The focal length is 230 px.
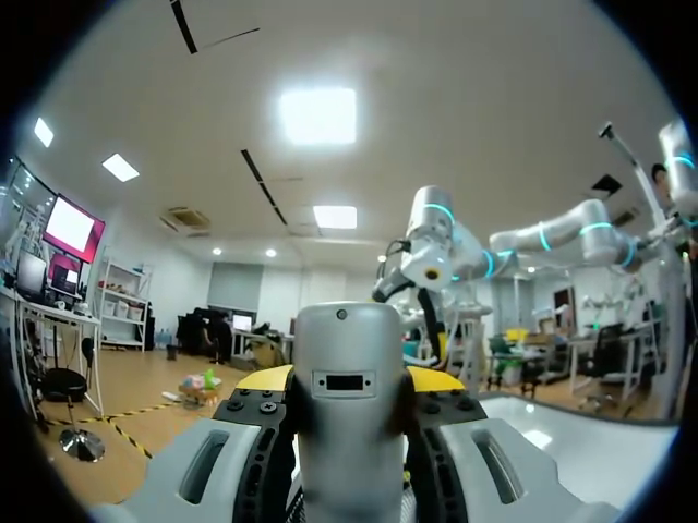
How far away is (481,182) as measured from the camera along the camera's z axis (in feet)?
7.467

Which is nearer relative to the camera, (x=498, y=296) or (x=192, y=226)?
(x=192, y=226)

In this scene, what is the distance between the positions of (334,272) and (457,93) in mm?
4256

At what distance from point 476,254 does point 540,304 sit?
16.979 ft

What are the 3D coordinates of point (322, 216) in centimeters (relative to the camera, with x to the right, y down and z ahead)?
(-48.4, -79.6, 334.7)

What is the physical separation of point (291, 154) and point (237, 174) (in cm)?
80.8

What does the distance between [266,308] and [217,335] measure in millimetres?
1290

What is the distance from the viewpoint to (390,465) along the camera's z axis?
71 millimetres

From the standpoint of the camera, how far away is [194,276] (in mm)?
4681

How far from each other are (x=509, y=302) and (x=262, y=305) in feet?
17.981

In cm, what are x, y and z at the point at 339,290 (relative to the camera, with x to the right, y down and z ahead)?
(-32.8, 44.4, 497.4)

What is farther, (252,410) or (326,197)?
(326,197)

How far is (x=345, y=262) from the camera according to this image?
498.3 centimetres

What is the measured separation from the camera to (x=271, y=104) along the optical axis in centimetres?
146.8

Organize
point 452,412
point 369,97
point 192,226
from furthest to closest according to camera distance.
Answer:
1. point 192,226
2. point 369,97
3. point 452,412

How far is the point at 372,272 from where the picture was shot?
5072 millimetres

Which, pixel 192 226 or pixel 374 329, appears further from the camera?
pixel 192 226

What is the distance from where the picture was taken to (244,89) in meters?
1.273

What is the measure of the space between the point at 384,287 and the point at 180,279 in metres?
5.555

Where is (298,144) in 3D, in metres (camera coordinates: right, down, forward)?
(-0.552, -1.226, 1.970)

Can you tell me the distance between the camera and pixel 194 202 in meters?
2.829

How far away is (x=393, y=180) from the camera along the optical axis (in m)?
2.484

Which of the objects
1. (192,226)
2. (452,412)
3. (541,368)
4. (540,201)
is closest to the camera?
(452,412)
